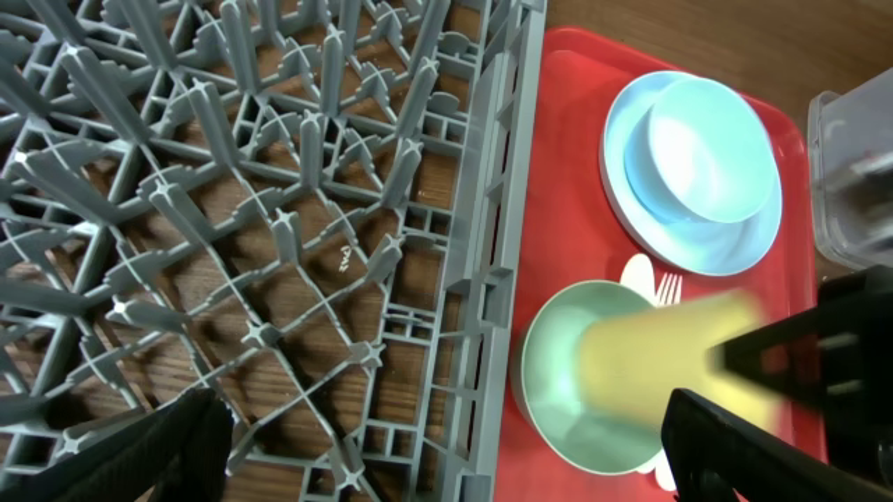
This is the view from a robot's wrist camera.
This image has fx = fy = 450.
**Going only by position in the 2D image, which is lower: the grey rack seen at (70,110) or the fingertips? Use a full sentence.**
The fingertips are lower in the 2D image.

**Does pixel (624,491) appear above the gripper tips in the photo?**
No.

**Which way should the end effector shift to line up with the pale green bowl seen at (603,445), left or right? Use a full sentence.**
To grasp the pale green bowl seen at (603,445), the jaws have to slide right.

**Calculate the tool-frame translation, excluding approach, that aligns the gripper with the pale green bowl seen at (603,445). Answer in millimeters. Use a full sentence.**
To center the pale green bowl seen at (603,445) on the tool axis, the gripper moves 102mm right and 170mm down.

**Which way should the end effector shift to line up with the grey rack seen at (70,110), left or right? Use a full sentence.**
To grasp the grey rack seen at (70,110), the jaws have to slide left.

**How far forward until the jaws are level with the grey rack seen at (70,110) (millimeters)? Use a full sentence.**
The axial distance from the jaws to the grey rack seen at (70,110) is 203mm.

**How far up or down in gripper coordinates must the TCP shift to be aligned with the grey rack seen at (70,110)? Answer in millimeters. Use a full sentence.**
The up/down offset of the grey rack seen at (70,110) from the tool axis, in the gripper's own frame, is 31mm up.

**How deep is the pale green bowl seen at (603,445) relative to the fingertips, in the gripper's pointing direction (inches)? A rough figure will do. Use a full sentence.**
Depth-wise, along the approach, the pale green bowl seen at (603,445) lies in front of the fingers by 5in.

